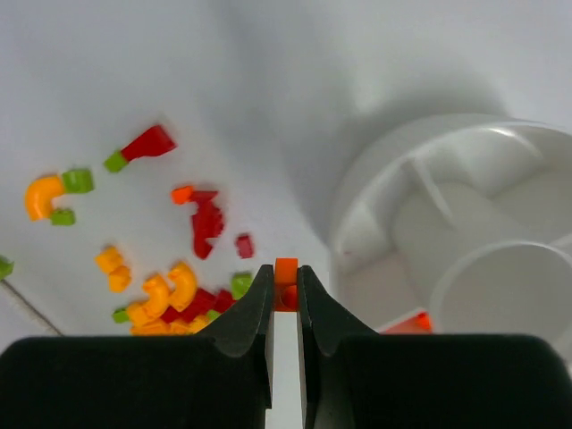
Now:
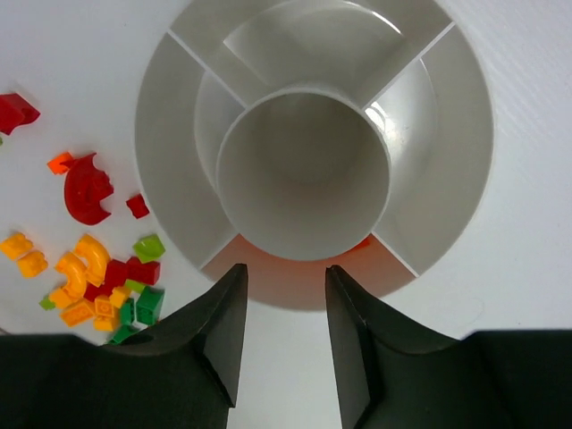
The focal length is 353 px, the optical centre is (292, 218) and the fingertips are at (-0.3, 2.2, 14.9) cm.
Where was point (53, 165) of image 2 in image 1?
[176, 196]
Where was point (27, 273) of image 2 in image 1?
[115, 287]
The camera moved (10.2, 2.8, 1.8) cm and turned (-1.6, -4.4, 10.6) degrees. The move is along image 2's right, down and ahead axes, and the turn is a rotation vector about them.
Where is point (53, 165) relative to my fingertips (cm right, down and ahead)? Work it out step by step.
Same point in image 1: (176, 196)
Lens distortion: small
With the camera's turn undone = (176, 196) rotated by (1.6, 4.4, -10.6) degrees = (202, 206)
Shift in x = 202 − 53 = 149 px
Pixels from centre = 202 − 292 = -90 px
Depth = (focal length × move right − pixels from centre × move ahead) ÷ shift = (353 × 10.2 − (-90) × 1.8) ÷ 149 = (3600.6 − (-162)) ÷ 149 = 3762.6 ÷ 149 = 25.3 cm
Right of the camera ≈ -17.4 cm
Down from the camera ≈ -3.8 cm
From the fingertips = (right, down, depth) − fingertips = (-17.4, -3.8, 25.3) − (-0.3, 2.2, 14.9) = (-17.1, -6.0, 10.4) cm
Would closing now pinch that exact spot? no
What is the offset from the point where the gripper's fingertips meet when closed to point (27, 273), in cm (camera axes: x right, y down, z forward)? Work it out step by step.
Same point in image 1: (115, 287)
Lens distortion: small
With the camera's turn undone = (115, 287) rotated by (1.6, 4.4, -10.6) degrees = (163, 302)
Shift in x = 163 − 27 = 136 px
Pixels from centre = 163 − 292 = -129 px
Depth = (focal length × move right − pixels from centre × move ahead) ÷ shift = (353 × 10.2 − (-129) × 1.8) ÷ 136 = (3600.6 − (-232.2)) ÷ 136 = 3832.8 ÷ 136 = 28.2 cm
Right of the camera ≈ -21.5 cm
Down from the camera ≈ 4.4 cm
From the fingertips = (right, down, depth) − fingertips = (-21.5, 4.4, 28.2) − (-0.3, 2.2, 14.9) = (-21.2, 2.2, 13.3) cm
Would closing now pinch that exact spot? no
